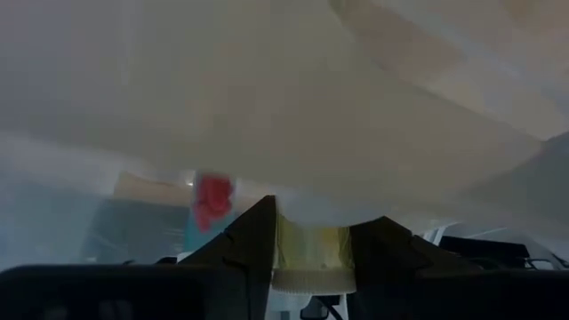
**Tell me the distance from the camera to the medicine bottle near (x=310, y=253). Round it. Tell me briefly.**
Looks like 8 centimeters.

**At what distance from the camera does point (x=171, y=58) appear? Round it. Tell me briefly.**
It's 11 centimeters away.

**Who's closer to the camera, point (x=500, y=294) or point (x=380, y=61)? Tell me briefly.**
Pretty sure it's point (x=500, y=294).

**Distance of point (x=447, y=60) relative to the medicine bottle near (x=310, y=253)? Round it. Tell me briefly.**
Approximately 10 centimeters.

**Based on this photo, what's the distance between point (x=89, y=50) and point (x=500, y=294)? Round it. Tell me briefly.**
Around 14 centimeters.

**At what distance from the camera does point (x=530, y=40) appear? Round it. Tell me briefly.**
Point (x=530, y=40) sits about 11 centimeters away.

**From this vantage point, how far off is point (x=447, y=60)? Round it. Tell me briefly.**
Point (x=447, y=60) sits about 12 centimeters away.

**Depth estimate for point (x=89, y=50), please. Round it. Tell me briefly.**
Somewhere near 11 centimeters.

